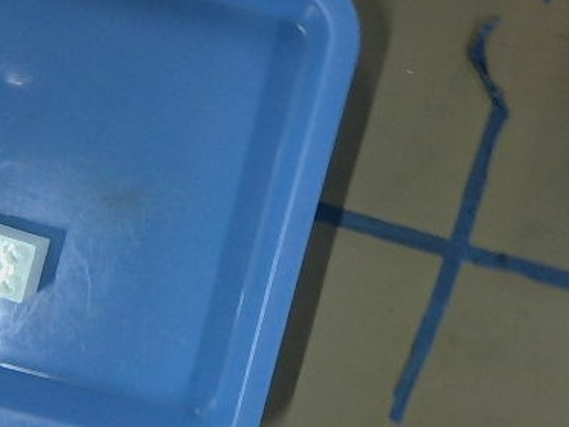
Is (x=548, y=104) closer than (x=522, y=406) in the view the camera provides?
Yes

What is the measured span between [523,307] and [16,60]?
0.297 metres

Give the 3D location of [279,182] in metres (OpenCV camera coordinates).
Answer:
(-0.002, -0.016, 0.363)

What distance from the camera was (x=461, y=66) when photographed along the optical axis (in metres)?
0.359

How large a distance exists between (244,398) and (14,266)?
0.137 m

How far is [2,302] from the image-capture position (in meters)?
0.393

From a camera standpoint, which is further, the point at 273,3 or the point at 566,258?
the point at 566,258

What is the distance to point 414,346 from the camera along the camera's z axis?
15.15 inches

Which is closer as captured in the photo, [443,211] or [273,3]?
[273,3]

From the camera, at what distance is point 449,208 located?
37.1 cm

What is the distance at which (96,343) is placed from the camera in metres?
0.394

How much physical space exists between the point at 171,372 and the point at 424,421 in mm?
142

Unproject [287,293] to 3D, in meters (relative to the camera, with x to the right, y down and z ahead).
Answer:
(0.002, 0.040, 0.351)

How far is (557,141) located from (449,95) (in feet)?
0.200

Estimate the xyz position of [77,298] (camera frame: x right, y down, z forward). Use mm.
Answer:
(-113, 46, 390)

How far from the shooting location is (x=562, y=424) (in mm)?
388

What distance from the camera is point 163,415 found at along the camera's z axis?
39.2 centimetres

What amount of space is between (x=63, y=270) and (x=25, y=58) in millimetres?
114

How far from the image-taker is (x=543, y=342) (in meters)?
0.380

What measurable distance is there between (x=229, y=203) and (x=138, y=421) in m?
0.128

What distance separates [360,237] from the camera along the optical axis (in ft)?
1.235
